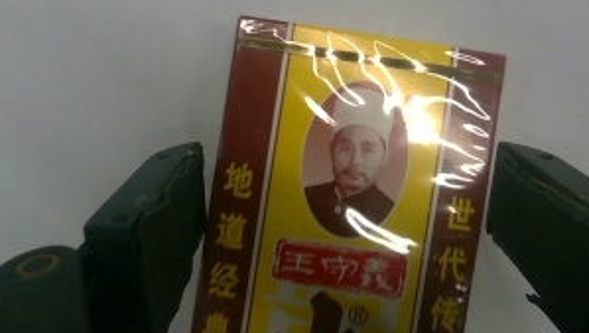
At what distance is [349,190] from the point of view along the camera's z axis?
0.256 ft

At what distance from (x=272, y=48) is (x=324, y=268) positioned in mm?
44

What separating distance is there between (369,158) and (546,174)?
33 mm

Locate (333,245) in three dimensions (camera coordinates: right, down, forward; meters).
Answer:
(0.007, 0.015, 0.080)

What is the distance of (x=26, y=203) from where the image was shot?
123mm

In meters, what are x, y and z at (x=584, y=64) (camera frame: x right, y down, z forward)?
(0.079, -0.028, 0.112)

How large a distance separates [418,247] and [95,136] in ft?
0.30

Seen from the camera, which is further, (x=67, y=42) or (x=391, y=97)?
(x=67, y=42)

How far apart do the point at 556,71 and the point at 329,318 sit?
89 mm

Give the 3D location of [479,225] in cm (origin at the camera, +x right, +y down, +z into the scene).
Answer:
(3.5, 1.1, 7.9)

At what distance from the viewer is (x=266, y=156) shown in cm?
7.9

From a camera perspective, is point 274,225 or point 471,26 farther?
point 471,26

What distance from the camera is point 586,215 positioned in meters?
0.07

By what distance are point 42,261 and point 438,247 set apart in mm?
71

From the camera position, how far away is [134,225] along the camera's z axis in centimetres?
6.4

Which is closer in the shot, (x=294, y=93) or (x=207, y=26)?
(x=294, y=93)

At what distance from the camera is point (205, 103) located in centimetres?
11.8

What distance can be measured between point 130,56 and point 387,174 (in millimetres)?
81

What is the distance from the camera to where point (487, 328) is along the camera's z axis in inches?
4.60

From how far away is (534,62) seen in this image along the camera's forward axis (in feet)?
0.37

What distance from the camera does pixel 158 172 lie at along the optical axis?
0.262ft
